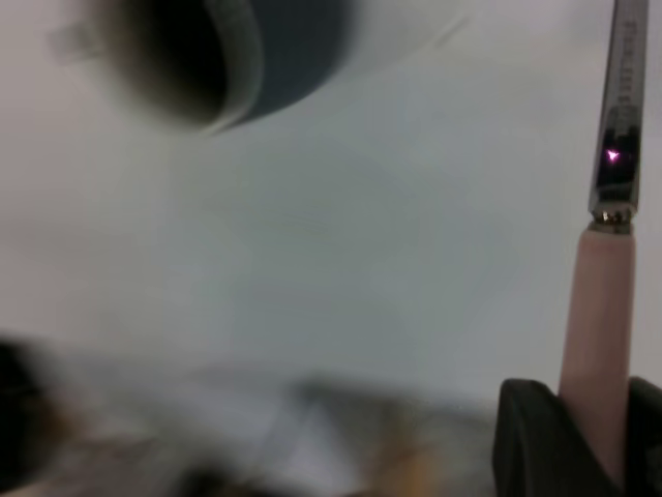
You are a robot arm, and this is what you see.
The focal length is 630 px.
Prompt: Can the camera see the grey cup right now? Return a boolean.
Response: True

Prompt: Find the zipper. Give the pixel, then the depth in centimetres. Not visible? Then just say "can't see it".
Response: can't see it

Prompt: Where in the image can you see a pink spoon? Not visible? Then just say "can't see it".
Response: (600, 299)

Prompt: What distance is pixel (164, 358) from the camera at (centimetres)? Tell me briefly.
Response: Pixel (164, 358) sits 57.3cm from the camera.

